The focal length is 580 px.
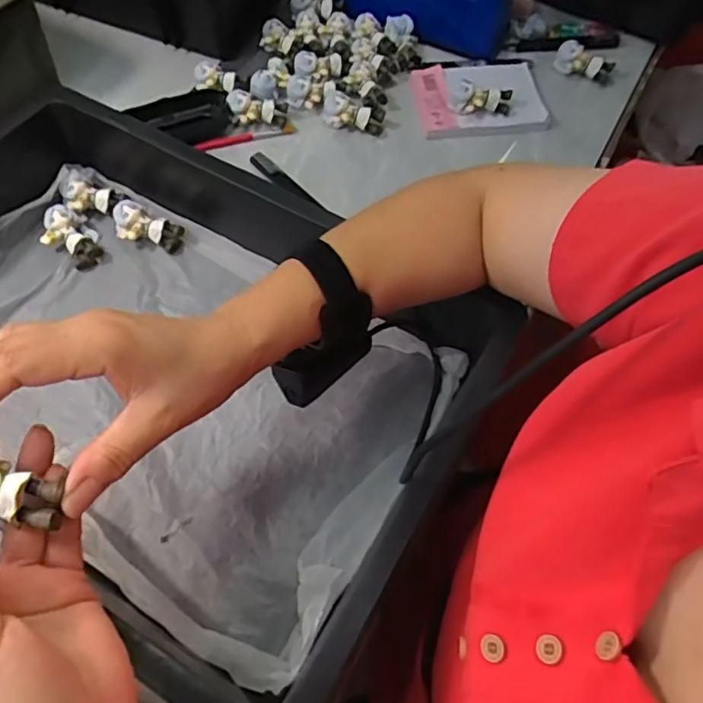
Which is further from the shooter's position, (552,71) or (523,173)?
(552,71)

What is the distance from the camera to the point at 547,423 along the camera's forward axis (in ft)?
0.86

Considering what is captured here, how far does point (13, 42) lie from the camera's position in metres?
0.53

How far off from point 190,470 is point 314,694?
193 millimetres

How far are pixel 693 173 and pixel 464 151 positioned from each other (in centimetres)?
30.6

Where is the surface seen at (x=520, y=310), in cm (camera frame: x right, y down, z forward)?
(11.5, -2.8, 39.4)

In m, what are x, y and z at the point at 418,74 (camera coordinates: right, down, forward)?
(0.068, -0.281, 0.586)

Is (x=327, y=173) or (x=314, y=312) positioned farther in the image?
(x=327, y=173)

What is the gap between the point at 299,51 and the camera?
0.59 m

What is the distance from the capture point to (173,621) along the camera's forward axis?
33.8cm

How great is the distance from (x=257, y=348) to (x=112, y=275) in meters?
0.25

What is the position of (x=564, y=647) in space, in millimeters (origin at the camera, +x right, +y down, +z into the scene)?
(89, 124, 241)

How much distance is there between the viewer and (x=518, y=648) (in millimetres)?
253

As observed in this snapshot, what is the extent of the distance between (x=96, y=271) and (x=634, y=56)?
565 millimetres

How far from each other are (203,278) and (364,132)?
22.2 centimetres

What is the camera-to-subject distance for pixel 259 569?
38.4 centimetres

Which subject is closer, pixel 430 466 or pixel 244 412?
pixel 430 466

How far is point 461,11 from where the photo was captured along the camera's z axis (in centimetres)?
56.3

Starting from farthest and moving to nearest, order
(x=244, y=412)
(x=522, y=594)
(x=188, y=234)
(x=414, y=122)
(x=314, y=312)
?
(x=414, y=122) → (x=188, y=234) → (x=244, y=412) → (x=314, y=312) → (x=522, y=594)

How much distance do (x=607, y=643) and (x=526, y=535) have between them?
0.05 m

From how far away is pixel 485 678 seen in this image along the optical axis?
25.8 centimetres

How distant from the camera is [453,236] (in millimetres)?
355

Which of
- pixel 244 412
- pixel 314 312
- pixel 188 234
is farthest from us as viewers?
pixel 188 234
